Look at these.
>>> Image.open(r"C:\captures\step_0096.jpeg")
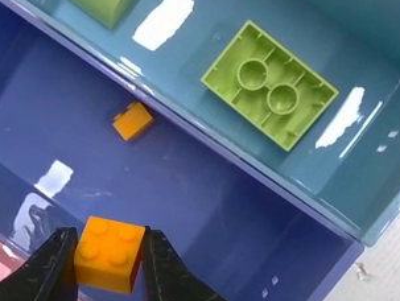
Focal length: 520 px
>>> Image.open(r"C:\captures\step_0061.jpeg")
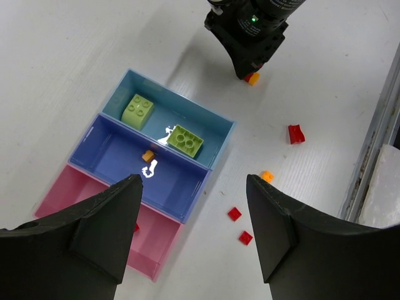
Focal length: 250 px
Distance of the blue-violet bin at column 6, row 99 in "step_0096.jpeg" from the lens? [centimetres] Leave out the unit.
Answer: 24.4
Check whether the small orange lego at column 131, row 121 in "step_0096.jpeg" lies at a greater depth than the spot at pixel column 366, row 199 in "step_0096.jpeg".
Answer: yes
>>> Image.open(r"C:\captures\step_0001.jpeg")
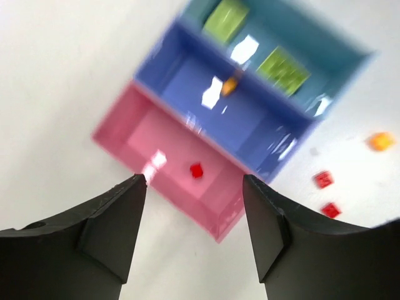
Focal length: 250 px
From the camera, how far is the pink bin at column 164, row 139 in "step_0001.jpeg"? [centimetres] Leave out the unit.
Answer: 30.7
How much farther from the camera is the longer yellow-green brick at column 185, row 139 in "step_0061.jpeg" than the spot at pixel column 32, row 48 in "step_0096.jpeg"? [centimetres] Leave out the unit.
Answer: 13.6
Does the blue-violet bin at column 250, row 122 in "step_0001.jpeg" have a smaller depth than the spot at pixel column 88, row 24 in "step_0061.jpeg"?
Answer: yes
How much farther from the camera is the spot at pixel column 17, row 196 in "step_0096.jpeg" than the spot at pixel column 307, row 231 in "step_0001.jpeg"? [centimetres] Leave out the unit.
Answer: 16.2
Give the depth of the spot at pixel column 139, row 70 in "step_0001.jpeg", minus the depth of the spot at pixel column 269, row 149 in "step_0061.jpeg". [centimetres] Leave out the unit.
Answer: -16.3
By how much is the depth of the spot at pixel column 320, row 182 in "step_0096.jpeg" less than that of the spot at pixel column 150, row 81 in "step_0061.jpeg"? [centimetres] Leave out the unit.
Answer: 9.1
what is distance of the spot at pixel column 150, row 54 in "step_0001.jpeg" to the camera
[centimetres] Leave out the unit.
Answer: 23.6
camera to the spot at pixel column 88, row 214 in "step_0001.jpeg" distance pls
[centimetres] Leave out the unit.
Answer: 8.6
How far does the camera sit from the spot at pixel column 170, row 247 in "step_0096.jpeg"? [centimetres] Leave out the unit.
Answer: 12.4
